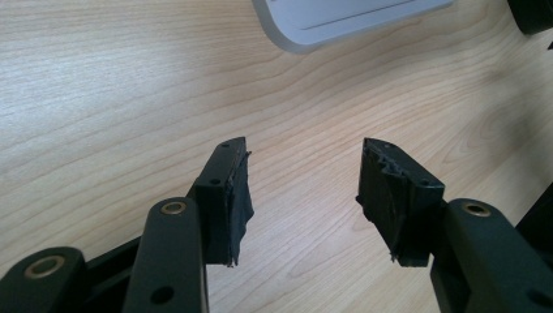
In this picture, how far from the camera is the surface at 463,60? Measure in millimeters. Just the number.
286
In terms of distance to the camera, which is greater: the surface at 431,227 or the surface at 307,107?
surface at 307,107
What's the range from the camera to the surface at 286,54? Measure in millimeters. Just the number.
177
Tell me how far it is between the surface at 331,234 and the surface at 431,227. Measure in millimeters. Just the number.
121
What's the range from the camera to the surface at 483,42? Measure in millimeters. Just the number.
307
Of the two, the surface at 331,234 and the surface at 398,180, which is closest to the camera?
surface at 398,180
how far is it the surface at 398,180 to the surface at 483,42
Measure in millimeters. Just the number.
326
